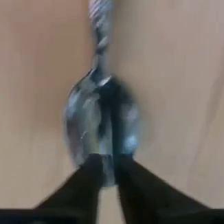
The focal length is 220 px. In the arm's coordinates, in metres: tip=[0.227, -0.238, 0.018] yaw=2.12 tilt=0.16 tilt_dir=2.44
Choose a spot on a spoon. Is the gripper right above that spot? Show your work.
Spoon: pixel (101, 127)
Where the gripper would land: (103, 151)
Error right in the picture ≈ 0.000 m
Error up in the picture ≈ 0.013 m
Picture right, in the arm's axes = (cos(yaw), sin(yaw)) = (cos(2.12), sin(2.12)) = (-0.522, 0.853)
Picture up, in the arm's axes = (-sin(yaw), cos(yaw)) = (-0.853, -0.522)
Move = error right × picture right + error up × picture up = 0.000 × (-0.522, 0.853) + 0.013 × (-0.853, -0.522) = (-0.011, -0.007) m
New position = tip + move = (0.227, -0.238) + (-0.011, -0.007) = (0.216, -0.245) m
Length of the move = √((-0.011)² + (-0.007)²) = 0.013 m
Lined up (within 0.02 m)? 0.013 < 0.02, so yes
